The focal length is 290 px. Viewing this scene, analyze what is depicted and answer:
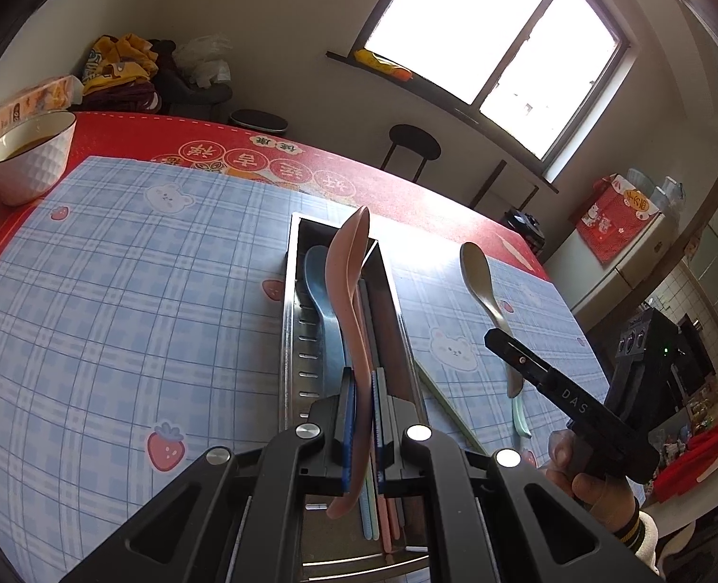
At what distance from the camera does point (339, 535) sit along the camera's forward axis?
0.432 ft

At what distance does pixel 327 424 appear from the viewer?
0.279 ft

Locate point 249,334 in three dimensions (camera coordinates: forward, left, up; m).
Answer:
(0.207, 0.082, -0.032)

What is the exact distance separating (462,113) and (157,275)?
1407 millimetres

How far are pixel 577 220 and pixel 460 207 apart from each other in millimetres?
1595

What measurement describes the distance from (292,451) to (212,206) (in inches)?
11.48

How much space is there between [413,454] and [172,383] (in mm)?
159

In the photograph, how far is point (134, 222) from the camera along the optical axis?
21.9cm

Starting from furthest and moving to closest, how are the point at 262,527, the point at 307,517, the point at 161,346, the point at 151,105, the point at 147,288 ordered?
the point at 151,105
the point at 147,288
the point at 161,346
the point at 307,517
the point at 262,527

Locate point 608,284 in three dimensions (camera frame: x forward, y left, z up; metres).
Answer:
(1.313, -1.543, 0.056)

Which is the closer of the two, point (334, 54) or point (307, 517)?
point (307, 517)

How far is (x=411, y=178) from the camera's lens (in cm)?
132.5

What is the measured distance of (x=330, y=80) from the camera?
0.955 m

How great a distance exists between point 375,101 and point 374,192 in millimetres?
852

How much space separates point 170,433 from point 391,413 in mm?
138

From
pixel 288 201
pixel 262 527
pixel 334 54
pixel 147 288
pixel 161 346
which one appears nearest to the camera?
pixel 262 527

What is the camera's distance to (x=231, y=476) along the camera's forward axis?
0.199 ft

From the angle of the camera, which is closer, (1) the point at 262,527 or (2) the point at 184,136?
(1) the point at 262,527

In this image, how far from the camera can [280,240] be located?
295 millimetres

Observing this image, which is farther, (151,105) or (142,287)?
(151,105)

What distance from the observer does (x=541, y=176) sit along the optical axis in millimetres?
1428

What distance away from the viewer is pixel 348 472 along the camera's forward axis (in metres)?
0.069

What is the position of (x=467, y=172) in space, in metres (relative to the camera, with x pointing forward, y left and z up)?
(1.379, -0.568, 0.632)
